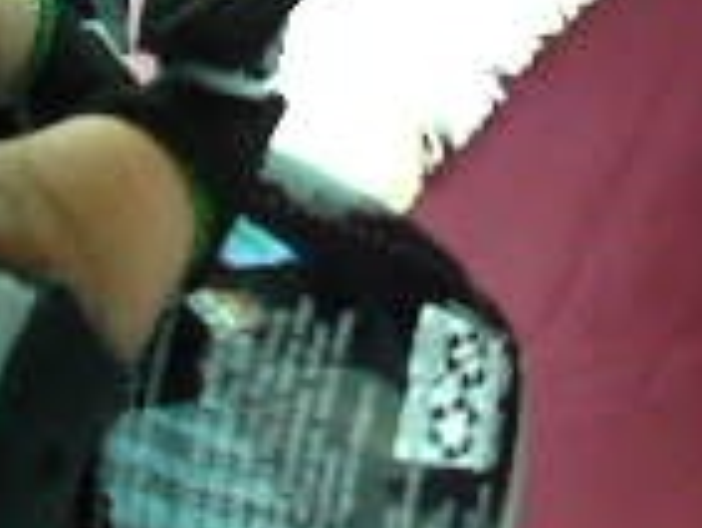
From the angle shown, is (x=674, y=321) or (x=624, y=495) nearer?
(x=674, y=321)

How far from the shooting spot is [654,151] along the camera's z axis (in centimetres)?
8.8

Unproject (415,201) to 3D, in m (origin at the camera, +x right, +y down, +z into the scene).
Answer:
(0.027, -0.026, 0.171)

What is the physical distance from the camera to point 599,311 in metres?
0.121

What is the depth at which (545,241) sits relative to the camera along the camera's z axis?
129mm

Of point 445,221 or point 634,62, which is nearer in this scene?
point 634,62

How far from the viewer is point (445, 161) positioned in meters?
0.151

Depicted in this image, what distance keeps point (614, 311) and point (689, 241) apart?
3.7 cm

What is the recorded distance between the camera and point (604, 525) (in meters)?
0.158

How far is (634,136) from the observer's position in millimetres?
91

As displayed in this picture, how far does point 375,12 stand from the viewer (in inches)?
5.46

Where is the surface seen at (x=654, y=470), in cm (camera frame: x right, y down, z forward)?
(11.6, 9.3, 12.3)

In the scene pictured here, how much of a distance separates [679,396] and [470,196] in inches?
4.29

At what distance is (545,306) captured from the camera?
139mm

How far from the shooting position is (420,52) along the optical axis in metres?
0.132

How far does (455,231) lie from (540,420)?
0.313 feet

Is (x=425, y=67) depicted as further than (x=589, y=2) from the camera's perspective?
Yes

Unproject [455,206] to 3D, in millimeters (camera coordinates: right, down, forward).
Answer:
(41, -22, 155)

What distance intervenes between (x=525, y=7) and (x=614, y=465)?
186mm

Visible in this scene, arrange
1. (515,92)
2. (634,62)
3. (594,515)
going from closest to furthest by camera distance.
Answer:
(634,62), (515,92), (594,515)

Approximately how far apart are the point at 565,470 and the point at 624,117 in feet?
0.539

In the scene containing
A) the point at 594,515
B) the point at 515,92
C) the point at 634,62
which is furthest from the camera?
the point at 594,515

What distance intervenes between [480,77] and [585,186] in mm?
50
